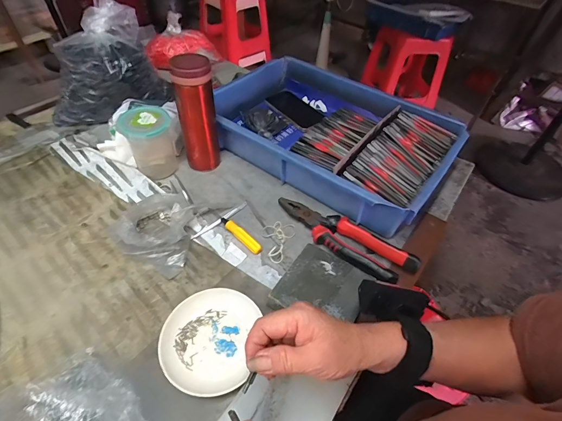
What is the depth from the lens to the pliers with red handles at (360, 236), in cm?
49.1
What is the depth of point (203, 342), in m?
0.373
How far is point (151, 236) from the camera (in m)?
0.452
